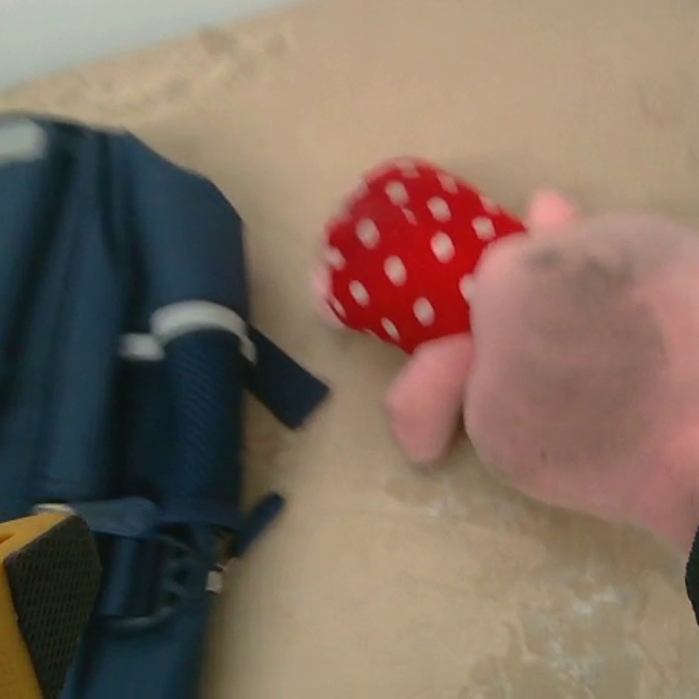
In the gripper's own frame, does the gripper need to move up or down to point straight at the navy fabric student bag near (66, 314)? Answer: Down
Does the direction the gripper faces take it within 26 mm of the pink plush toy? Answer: No
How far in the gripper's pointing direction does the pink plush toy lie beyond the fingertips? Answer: 70 mm
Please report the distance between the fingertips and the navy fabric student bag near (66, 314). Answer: 206 mm
